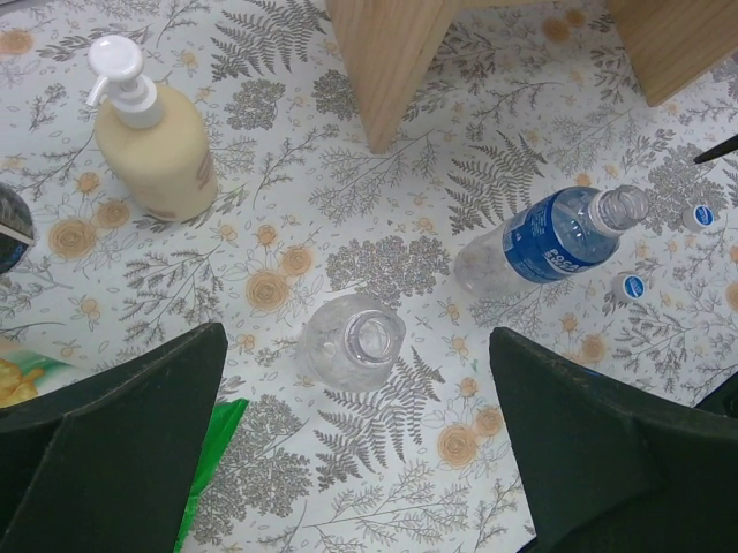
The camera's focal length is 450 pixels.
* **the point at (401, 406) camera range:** 17.2 in
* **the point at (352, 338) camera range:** 9.3 in
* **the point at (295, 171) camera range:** 18.4 in
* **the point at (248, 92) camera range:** 18.7 in
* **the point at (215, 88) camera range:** 18.5 in
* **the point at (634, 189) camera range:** 11.4 in
